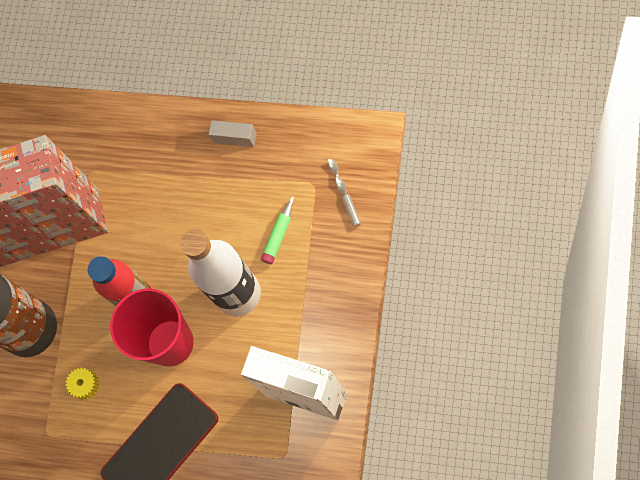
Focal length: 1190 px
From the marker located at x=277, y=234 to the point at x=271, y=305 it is 0.09 m.
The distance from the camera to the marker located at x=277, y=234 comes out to 1.49 m.
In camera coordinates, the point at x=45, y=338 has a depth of 1.49 m.
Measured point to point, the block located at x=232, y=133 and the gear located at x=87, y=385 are 0.37 m apart.
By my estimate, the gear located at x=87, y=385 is 1.47 m from the camera.
